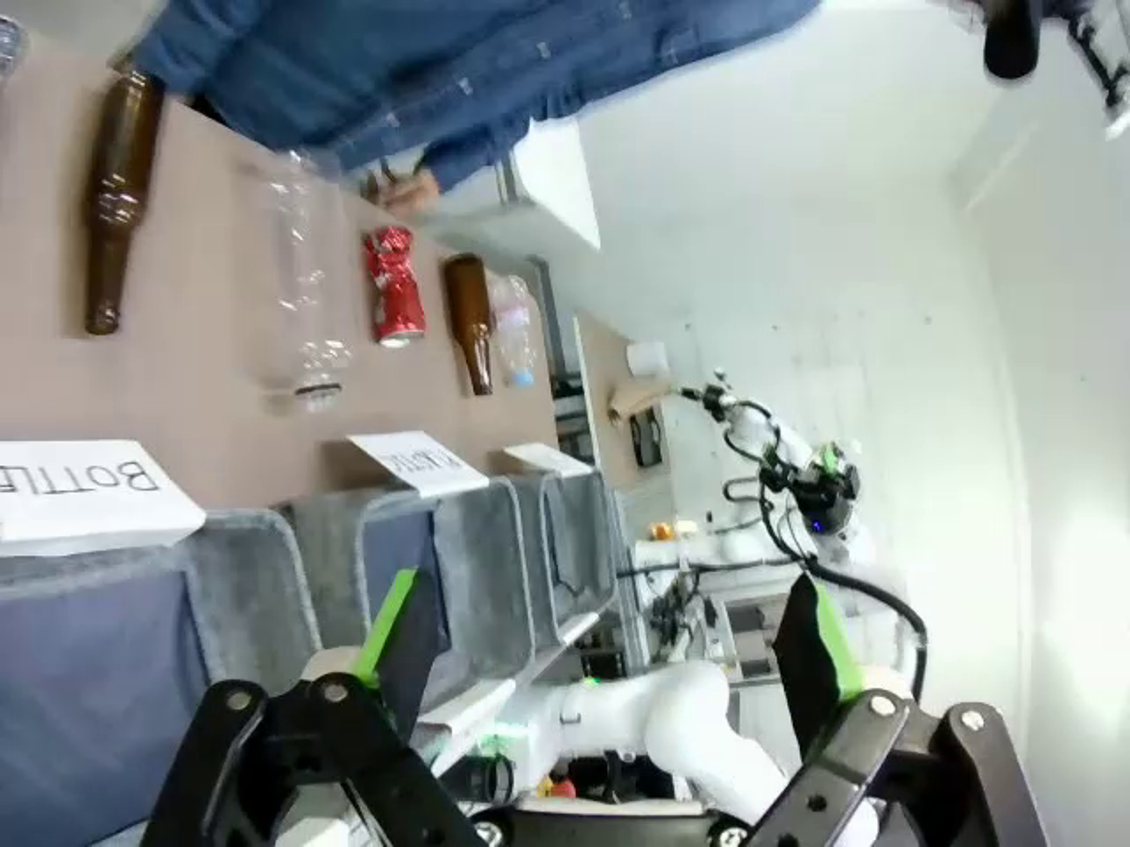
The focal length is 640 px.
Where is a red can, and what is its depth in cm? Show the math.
Position in the image: (398, 313)
Opposite edges: (387, 228), (402, 346)
Span in the image = √((402 - 387)² + (346 - 228)²) = 119 px
Actual span ≈ 13.4 cm
Distance = focal length · actual span / span in the image = 640 · 13.4 / 119 = 72.1 cm
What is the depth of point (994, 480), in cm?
252.2
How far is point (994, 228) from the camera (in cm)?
235.7
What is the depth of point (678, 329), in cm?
310.2
